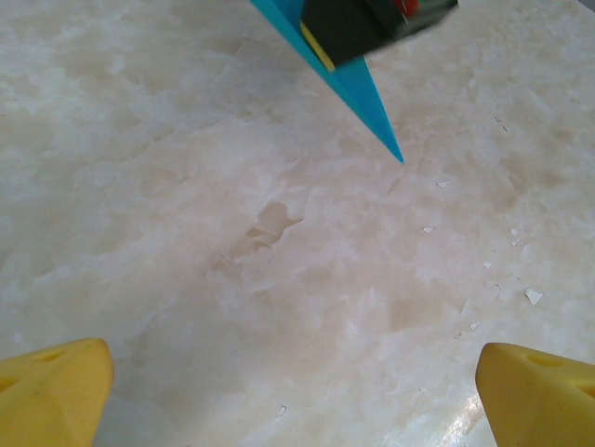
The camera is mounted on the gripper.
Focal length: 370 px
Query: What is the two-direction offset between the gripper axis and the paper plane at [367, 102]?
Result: Right by 46 mm; up by 41 mm.
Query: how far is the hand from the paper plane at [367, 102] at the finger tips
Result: 184 mm.
